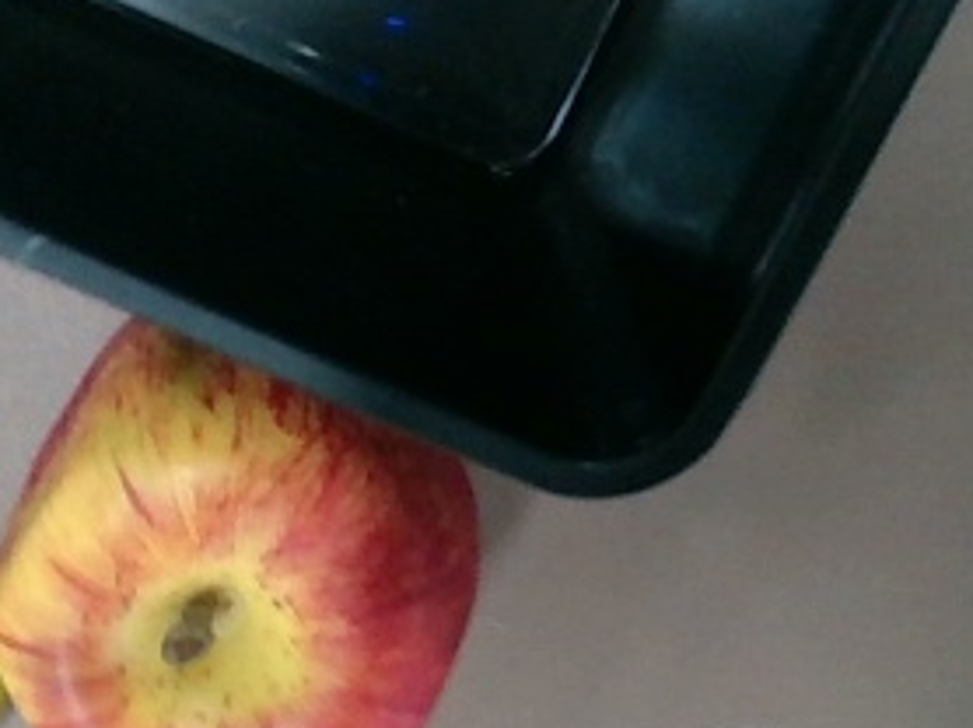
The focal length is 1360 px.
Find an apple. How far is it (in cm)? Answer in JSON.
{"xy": [229, 589], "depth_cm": 17.4}
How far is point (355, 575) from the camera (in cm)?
17.2
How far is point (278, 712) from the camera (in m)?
0.176
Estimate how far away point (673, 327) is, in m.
0.142
